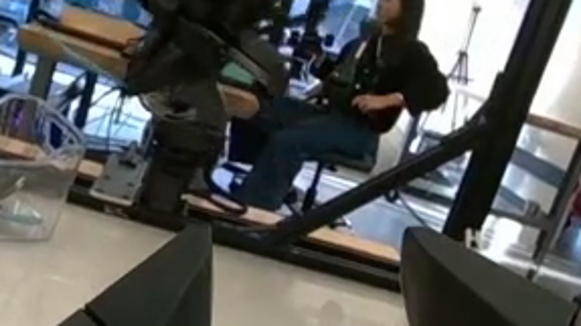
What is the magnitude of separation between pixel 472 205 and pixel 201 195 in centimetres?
33.5

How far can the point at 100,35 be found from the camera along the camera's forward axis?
2.10 metres

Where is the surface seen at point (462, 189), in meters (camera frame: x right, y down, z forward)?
(0.210, 0.032, 0.826)

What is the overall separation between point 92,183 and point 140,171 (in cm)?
6.3

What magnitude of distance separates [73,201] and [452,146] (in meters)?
0.46

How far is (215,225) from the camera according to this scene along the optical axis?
2.576ft

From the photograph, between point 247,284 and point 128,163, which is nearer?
point 247,284

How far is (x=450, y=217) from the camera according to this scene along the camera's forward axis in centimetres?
84.1

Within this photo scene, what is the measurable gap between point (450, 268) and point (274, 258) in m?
0.72

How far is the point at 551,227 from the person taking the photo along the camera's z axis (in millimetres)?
3906

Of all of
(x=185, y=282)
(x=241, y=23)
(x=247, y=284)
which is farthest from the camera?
(x=247, y=284)

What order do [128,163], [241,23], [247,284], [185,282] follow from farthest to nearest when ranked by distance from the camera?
[128,163] > [247,284] > [241,23] > [185,282]

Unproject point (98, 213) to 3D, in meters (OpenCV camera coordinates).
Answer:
(-0.222, 0.058, 0.744)

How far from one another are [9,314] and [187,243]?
46.2cm

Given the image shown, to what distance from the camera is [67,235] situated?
665mm

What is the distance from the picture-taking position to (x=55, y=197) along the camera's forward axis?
0.65 metres

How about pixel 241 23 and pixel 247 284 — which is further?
pixel 247 284

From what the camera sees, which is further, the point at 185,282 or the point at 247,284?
the point at 247,284

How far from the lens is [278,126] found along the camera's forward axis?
258.3 centimetres

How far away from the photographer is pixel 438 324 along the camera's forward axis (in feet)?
0.30

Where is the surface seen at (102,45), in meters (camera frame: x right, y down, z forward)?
(-0.604, -0.376, 2.051)

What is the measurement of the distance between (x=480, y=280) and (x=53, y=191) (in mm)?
614

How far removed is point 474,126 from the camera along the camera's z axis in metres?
0.80
